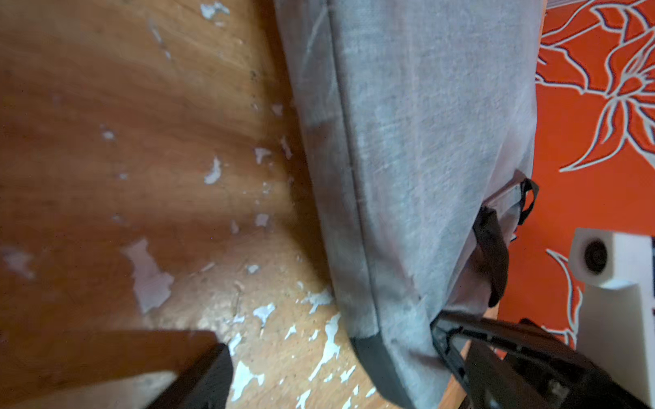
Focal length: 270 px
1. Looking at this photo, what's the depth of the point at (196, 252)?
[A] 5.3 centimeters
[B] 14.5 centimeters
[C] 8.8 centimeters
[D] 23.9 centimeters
[C] 8.8 centimeters
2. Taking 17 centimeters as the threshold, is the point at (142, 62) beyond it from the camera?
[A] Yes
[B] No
[B] No
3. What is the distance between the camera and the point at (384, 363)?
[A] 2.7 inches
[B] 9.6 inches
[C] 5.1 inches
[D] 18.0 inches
[C] 5.1 inches
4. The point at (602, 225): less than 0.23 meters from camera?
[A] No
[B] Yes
[A] No
